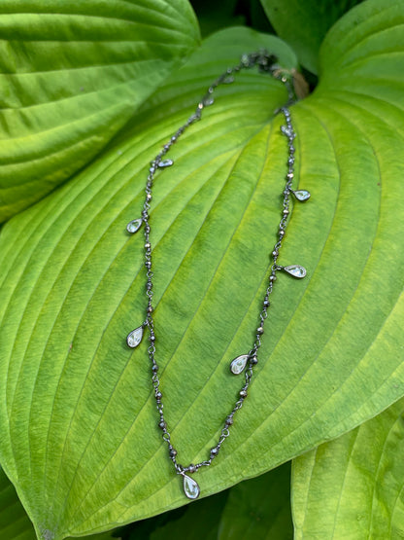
Q: Can I get the width of the necklace? In inches, please. Format: JSON
A: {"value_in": 2.9}
Q: From where this photo was taken, how far away is the necklace? In inches, please. Format: JSON
A: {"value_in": 11.1}
